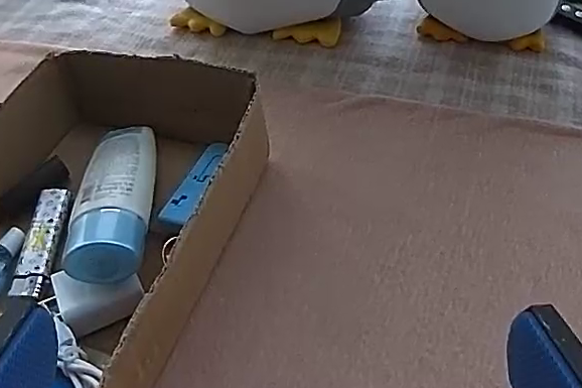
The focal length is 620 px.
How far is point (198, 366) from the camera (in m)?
0.307
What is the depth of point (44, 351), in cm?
10.1
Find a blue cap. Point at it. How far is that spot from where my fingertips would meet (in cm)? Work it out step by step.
Where the fingertips would meet: at (285, 309), depth ≈ 12.9 cm
Blue cap: at (106, 236), depth ≈ 30.1 cm
Forward = object depth - fingertip depth = 30.1 - 12.9 = 17.2 cm
Right of the fingertips ≈ -8.9 cm
Down from the fingertips ≈ 1.3 cm
Straight-line distance = √(forward² + right² + down²) = √(17.2² + (-8.9)² + 1.3²) = 19.4 cm
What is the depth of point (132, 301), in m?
0.319
